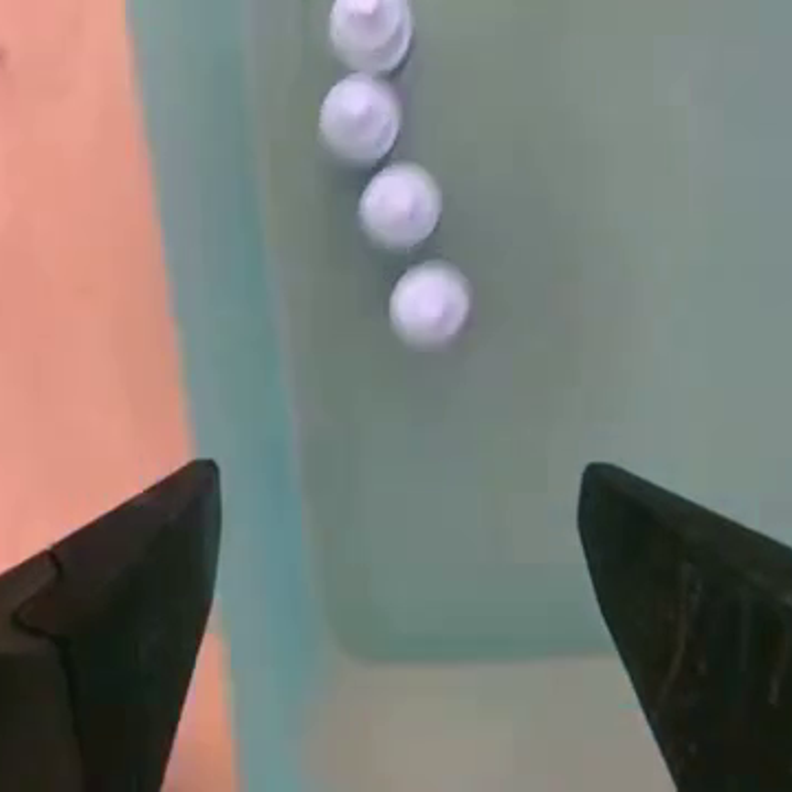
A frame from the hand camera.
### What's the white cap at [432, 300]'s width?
1.8cm

